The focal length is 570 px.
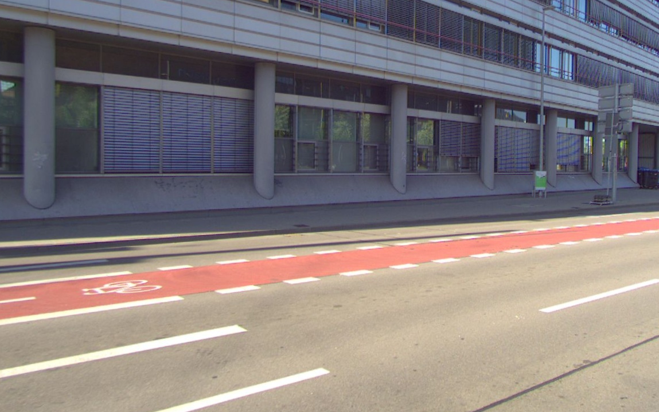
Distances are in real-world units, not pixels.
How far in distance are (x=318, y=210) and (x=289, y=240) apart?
5107 mm

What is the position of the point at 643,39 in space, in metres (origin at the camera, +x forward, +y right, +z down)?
(35.73, 20.79, -10.52)

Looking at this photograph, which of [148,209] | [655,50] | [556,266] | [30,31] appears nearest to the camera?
[556,266]

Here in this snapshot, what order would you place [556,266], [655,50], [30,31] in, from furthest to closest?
[655,50] → [30,31] → [556,266]

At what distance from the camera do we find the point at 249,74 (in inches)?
681

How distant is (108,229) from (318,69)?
8.68 metres

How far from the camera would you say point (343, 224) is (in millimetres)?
14967

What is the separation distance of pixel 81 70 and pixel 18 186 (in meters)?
3.00

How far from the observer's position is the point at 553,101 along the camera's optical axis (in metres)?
27.4

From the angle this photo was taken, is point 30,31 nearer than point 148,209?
Yes

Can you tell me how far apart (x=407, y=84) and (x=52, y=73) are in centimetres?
1185

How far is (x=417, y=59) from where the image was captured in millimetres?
20302

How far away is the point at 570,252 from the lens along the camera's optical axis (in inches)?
407

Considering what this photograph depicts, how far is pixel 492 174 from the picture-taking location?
24733 mm

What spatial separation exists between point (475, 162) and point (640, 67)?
1767 cm

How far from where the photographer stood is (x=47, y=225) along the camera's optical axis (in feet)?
43.2

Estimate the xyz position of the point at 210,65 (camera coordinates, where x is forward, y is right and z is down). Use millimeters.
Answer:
(16511, -3415, -3923)

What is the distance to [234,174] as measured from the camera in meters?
17.0

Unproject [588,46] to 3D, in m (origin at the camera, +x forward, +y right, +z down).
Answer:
(29.72, 14.14, -8.34)

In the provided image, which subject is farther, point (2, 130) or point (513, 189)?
point (513, 189)

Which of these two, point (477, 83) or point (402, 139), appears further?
point (477, 83)

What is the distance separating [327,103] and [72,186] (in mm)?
8332

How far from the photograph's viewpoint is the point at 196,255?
1035 centimetres
